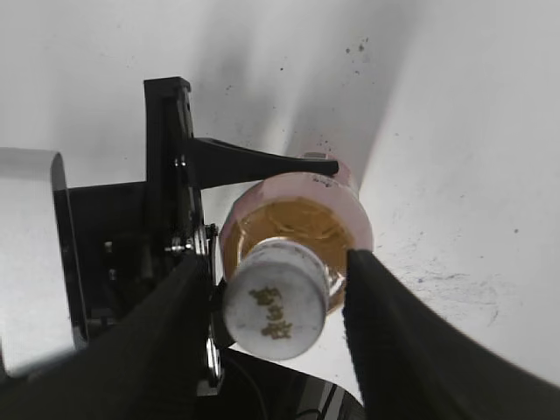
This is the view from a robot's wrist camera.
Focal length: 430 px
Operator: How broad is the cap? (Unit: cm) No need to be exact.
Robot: 3
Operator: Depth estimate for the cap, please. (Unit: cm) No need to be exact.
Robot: 12
